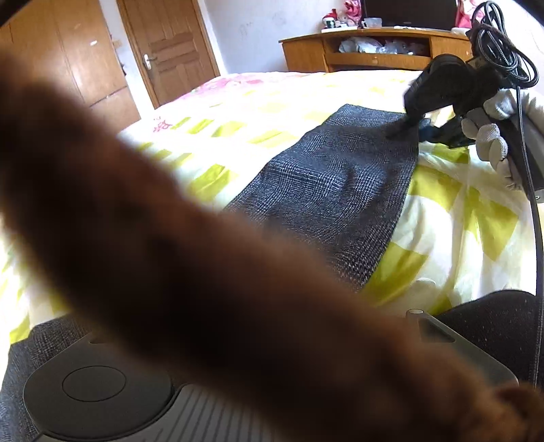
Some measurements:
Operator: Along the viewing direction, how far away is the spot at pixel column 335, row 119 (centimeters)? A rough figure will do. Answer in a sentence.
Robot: The distance between the lens and the spot at pixel column 335, row 119 is 35 cm.
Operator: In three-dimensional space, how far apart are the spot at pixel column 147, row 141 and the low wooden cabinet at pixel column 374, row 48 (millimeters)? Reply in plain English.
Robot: Straight-line distance, the spot at pixel column 147, row 141 to the low wooden cabinet at pixel column 374, row 48: 1133 mm.
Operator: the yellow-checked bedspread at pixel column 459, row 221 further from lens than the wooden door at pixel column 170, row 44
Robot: No.
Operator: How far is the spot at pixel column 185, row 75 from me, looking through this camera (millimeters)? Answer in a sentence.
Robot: The depth of the spot at pixel column 185, row 75 is 2416 mm.
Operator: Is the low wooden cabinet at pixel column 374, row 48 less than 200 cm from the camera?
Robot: Yes.
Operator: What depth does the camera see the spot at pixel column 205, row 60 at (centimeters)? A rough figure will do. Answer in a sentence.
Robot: The depth of the spot at pixel column 205, row 60 is 247 cm.
